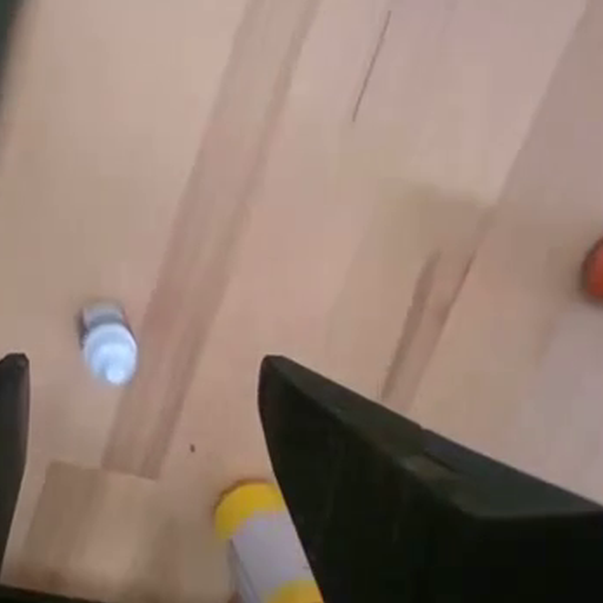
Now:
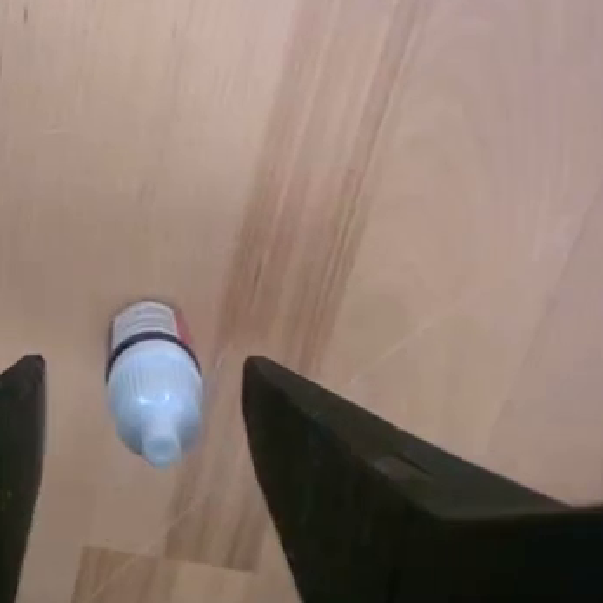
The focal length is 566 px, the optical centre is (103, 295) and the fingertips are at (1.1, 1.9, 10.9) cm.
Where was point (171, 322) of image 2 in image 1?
[118, 313]
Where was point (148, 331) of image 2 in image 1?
[105, 319]
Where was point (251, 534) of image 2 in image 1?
[160, 449]
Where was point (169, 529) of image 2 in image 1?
[106, 445]
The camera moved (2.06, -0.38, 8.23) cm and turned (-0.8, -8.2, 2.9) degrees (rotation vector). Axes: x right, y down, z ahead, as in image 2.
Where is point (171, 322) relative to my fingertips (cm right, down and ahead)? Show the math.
In image 1: (118, 313)
Lens distortion: small
Corrected for the turn = (118, 313) rotated by (0.8, 8.2, -2.9) degrees = (201, 302)
Shift in x = 201 − 171 = 30 px
Pixels from centre = 201 − 103 = 98 px
Depth = (focal length × move right − pixels from centre × move ahead) ÷ shift = (566 × 2.06 − 98 × 8.23) ÷ 30 = (1165.96 − 806.54) ÷ 30 = 359.42 ÷ 30 = 12.0 cm
Right of the camera = (x − centre x) × depth ÷ focal length = (171 − 103) × 12.0 ÷ 566 = 1.4 cm
Down from the camera = (y − centre y) × depth ÷ focal length = (322 − 295) × 12.0 ÷ 566 = 0.6 cm
Offset = (right, down, depth) − fingertips = (1.4, 0.6, 12.0) − (1.1, 1.9, 10.9) = (0.3, -1.3, 1.1) cm
Between the fingers? no
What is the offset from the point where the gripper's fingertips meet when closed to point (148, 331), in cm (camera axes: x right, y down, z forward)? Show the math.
In image 1: (105, 319)
Lens distortion: small
Corrected for the turn = (105, 319) rotated by (0.8, 8.2, -2.9) degrees = (188, 309)
Shift in x = 188 − 148 = 40 px
Pixels from centre = 188 − 103 = 85 px
Depth = (focal length × move right − pixels from centre × move ahead) ÷ shift = (566 × 2.06 − 85 × 8.23) ÷ 40 = (1165.96 − 699.55) ÷ 40 = 466.41 ÷ 40 = 11.7 cm
Right of the camera = (x − centre x) × depth ÷ focal length = (148 − 103) × 11.7 ÷ 566 = 0.9 cm
Down from the camera = (y − centre y) × depth ÷ focal length = (331 − 295) × 11.7 ÷ 566 = 0.7 cm
Offset = (right, down, depth) − fingertips = (0.9, 0.7, 11.7) − (1.1, 1.9, 10.9) = (-0.2, -1.2, 0.8) cm
Between the fingers? maybe
